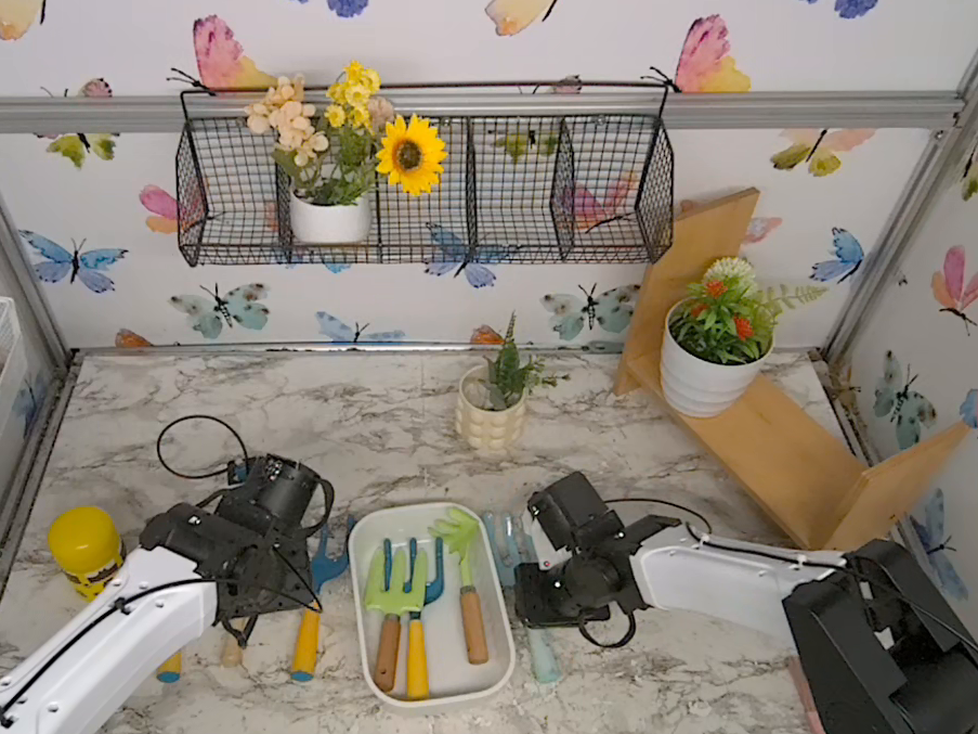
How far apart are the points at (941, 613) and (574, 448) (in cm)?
62.4
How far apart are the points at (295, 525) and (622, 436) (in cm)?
60.6
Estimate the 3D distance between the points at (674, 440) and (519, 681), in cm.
42.1
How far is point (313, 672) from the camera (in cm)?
91.7
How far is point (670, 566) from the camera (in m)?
0.65
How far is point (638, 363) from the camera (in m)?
1.12
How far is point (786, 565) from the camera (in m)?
0.57
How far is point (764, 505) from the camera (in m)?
0.98
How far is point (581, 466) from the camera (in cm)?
111.0
